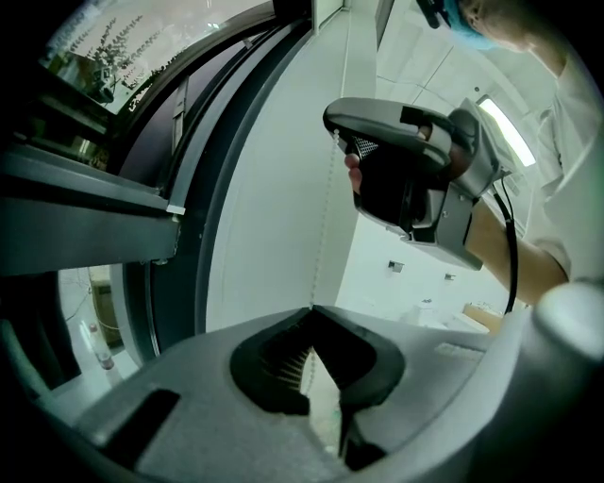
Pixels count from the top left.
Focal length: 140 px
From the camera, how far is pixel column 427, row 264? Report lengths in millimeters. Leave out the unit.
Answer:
1590
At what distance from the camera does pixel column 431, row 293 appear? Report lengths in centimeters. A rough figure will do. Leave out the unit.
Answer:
152
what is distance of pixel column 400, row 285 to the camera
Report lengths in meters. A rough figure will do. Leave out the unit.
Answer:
1.61
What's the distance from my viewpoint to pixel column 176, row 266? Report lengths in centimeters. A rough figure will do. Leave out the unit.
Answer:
19
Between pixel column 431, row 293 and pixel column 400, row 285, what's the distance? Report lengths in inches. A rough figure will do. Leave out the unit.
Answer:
22
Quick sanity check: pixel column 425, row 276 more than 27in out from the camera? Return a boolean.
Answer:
true
